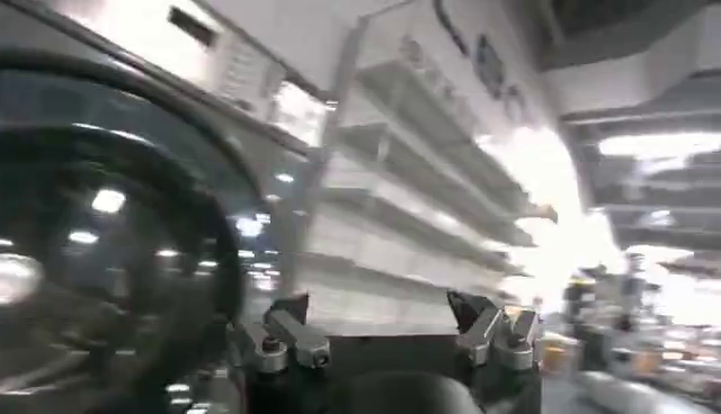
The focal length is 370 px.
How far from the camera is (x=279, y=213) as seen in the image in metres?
0.62

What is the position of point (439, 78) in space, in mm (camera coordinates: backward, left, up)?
(-2430, -489, 889)

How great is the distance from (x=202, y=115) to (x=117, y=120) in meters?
0.10

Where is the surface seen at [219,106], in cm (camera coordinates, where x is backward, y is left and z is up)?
(-52.8, 20.7, 15.3)

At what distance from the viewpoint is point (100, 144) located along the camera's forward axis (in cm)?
44.1

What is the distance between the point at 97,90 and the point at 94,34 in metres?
0.06

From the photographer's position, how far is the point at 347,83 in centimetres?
174.3

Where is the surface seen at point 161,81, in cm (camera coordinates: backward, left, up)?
(-47.3, 26.0, 17.0)

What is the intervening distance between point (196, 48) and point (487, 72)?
2.83 meters

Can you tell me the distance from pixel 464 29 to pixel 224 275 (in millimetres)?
2671

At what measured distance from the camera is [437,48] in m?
2.39

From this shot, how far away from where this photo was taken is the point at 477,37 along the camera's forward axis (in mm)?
2762

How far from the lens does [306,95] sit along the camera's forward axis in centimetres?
64.8

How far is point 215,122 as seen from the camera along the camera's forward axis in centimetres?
52.5

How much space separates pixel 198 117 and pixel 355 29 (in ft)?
5.01

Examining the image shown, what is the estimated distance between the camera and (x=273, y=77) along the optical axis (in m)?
0.59

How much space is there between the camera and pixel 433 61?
2366 millimetres
